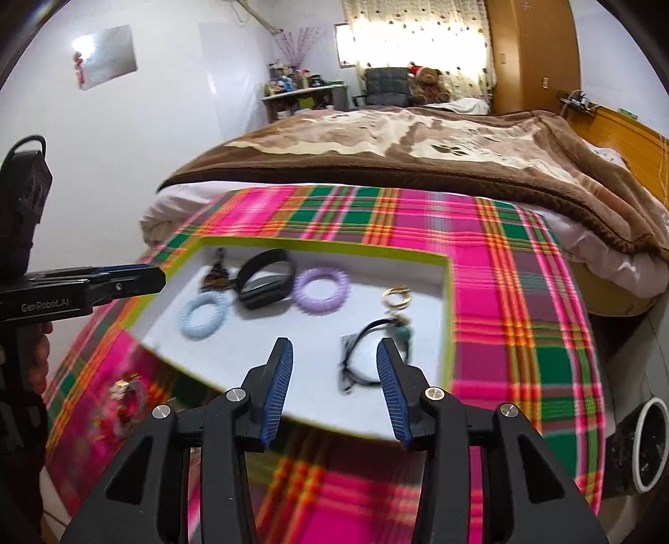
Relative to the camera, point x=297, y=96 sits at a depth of 2.056 meters.
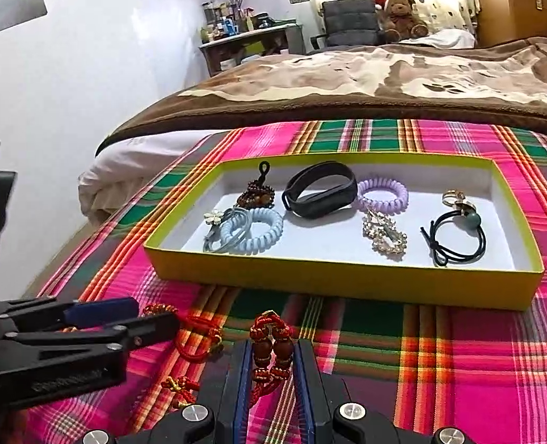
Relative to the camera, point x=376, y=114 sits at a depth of 0.565 meters.
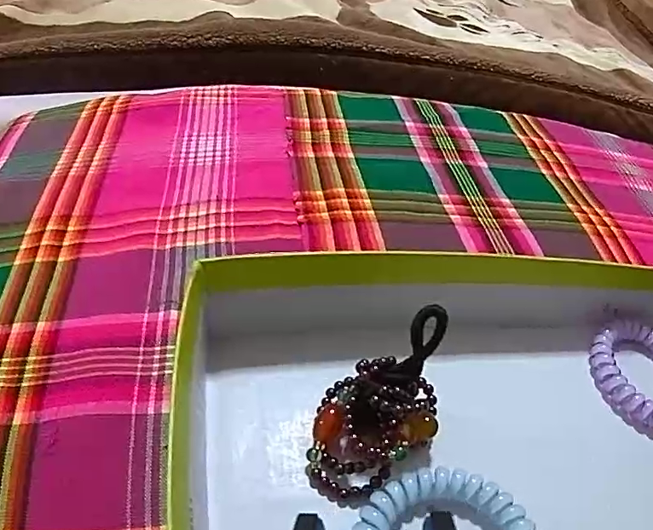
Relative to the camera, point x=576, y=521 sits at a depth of 0.131 meters.
